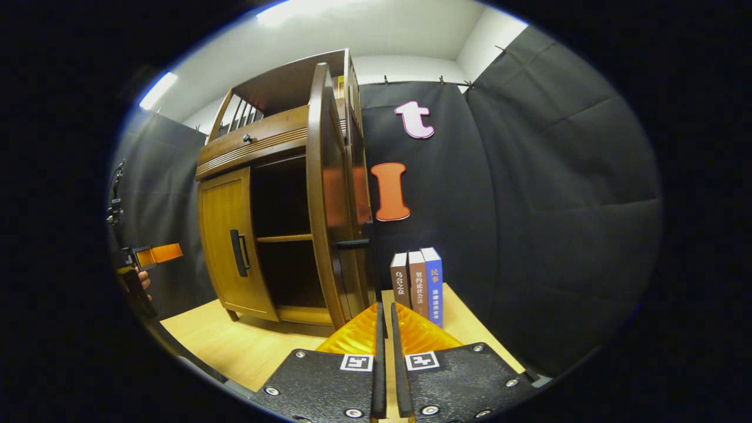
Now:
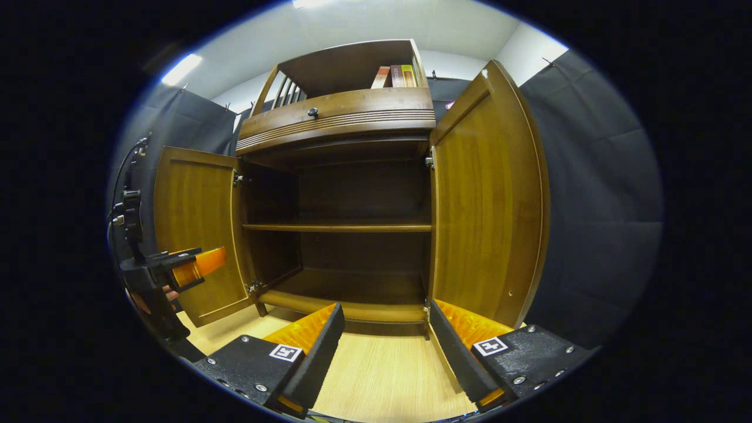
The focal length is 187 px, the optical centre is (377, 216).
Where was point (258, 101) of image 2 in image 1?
[214, 127]
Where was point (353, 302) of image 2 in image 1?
[304, 307]
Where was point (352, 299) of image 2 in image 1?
[304, 305]
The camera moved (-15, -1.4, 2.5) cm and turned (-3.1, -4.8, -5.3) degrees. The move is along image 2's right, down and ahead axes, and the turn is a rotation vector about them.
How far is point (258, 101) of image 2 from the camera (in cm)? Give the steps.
Match in image 1: (214, 127)
Lens distortion: too large to triangulate
Depth by eye ~ 46.6 cm
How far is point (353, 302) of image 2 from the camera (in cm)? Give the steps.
Match in image 1: (304, 307)
Lens distortion: too large to triangulate
Depth by eye ~ 53.5 cm
